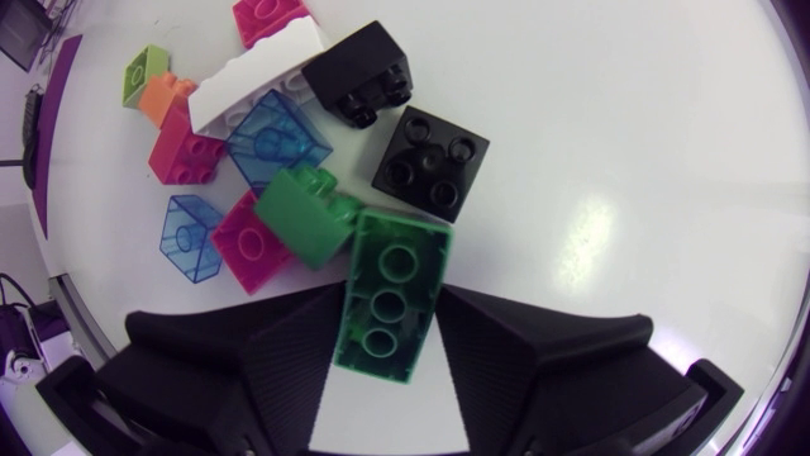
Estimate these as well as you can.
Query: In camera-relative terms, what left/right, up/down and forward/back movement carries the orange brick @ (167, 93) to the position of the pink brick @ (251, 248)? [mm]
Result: 50 mm to the right, 72 mm down, 9 mm forward.
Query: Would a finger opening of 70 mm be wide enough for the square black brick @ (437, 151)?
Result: Yes.
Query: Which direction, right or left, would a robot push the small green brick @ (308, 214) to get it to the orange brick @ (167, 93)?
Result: Left.
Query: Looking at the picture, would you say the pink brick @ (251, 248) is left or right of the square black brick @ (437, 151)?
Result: Left.
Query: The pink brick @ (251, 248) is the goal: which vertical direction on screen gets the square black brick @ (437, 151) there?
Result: Down.
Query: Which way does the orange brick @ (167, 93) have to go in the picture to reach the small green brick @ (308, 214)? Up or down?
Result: Down.
